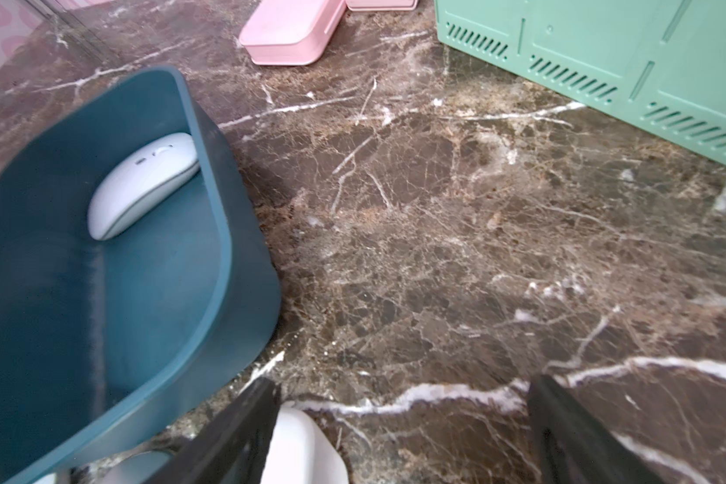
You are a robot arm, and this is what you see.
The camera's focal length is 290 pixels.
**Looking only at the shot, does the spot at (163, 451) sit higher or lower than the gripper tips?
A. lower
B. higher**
A

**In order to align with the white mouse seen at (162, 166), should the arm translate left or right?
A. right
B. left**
B

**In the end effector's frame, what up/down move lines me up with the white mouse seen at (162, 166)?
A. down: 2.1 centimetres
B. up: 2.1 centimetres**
B

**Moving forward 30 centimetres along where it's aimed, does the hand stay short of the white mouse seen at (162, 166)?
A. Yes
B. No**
B

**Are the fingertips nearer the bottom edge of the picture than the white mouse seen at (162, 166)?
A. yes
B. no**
A

